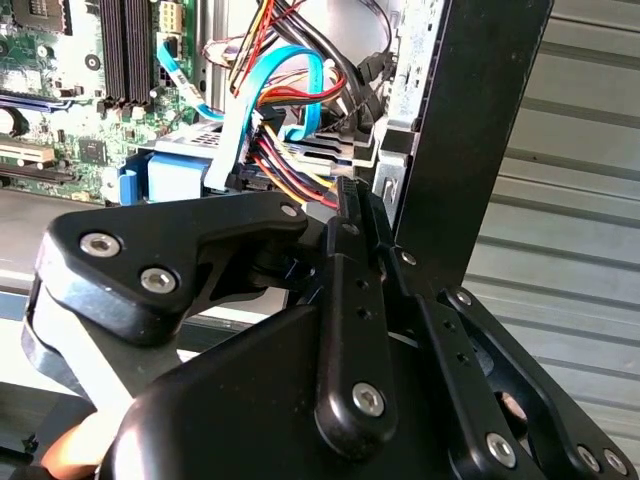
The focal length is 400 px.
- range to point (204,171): 19.4 centimetres
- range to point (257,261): 11.1 centimetres
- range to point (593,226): 35.1 centimetres
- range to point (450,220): 17.3 centimetres
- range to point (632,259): 36.1 centimetres
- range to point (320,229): 12.4 centimetres
